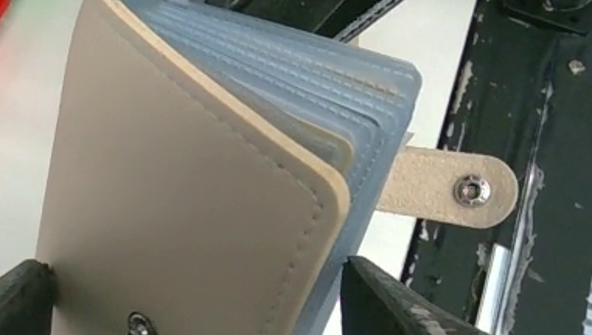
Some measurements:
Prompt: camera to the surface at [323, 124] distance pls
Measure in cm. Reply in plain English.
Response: Estimated at 11.6 cm.

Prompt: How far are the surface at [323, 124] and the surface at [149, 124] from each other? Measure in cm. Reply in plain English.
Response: 3.0 cm or so.

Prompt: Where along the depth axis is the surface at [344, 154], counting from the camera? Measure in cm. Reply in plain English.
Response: Around 11.6 cm.

